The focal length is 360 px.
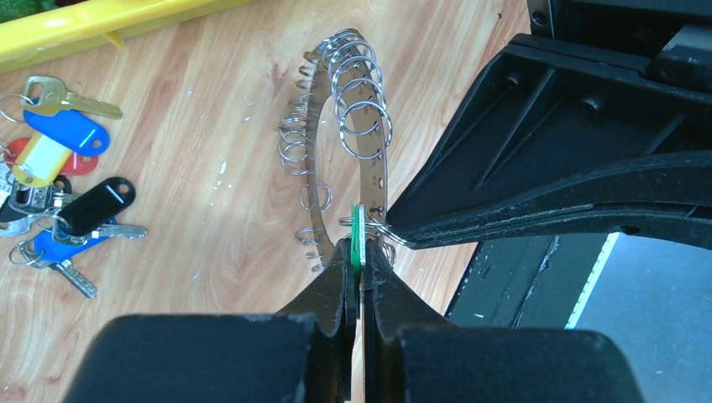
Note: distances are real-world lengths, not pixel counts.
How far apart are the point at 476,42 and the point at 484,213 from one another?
215 millimetres

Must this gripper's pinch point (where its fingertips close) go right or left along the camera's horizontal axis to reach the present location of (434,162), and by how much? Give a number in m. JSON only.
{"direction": "right", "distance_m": 0.030}

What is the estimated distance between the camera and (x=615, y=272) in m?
0.344

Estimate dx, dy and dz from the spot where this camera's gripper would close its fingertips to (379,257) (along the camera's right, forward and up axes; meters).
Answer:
(0.007, -0.025, 0.000)

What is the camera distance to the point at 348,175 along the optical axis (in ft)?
0.907

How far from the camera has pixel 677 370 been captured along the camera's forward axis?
379 millimetres

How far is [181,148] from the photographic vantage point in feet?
0.809

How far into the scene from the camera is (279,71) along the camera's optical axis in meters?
0.254

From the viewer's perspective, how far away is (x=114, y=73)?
231 mm

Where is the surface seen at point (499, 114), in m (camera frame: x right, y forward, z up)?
(0.052, 0.138, 0.034)

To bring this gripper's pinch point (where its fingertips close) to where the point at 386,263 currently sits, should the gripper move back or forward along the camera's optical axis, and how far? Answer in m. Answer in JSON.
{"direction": "back", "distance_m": 0.031}

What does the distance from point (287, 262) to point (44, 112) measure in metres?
0.179

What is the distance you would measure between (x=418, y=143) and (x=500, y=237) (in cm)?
16.4

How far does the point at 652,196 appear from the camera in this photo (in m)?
0.102

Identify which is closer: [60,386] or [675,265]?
[60,386]

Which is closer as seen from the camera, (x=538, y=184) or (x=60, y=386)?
(x=538, y=184)

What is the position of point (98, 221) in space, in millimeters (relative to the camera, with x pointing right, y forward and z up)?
(-172, 234, -11)

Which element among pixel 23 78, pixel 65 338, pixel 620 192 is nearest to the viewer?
pixel 620 192

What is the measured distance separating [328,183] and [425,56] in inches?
4.82

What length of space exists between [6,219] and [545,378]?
30.7 centimetres

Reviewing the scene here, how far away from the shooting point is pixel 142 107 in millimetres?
238

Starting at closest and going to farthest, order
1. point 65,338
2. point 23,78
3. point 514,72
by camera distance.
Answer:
point 514,72, point 23,78, point 65,338

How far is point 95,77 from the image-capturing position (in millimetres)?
229

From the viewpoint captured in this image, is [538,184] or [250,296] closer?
[538,184]

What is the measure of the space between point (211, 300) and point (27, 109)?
165 millimetres

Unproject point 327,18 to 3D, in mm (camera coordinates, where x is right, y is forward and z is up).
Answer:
(-25, 257, 133)

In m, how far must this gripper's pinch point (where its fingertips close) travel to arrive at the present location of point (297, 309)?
0.070
